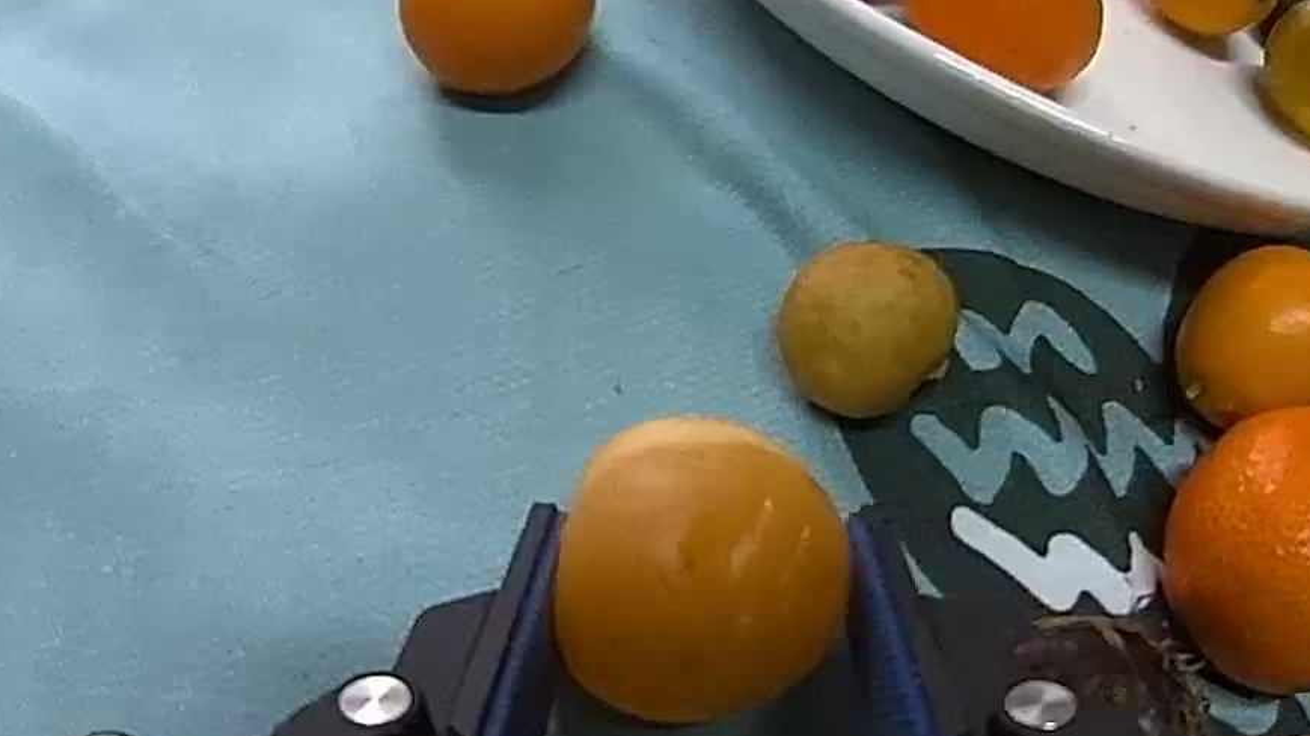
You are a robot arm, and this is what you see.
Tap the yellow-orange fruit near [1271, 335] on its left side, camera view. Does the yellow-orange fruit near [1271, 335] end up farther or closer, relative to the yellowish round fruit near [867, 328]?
farther
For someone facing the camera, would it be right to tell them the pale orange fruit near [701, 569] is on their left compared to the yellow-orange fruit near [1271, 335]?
no
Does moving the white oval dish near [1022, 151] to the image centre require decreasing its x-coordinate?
yes
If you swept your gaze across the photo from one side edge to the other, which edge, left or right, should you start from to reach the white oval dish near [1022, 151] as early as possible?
right
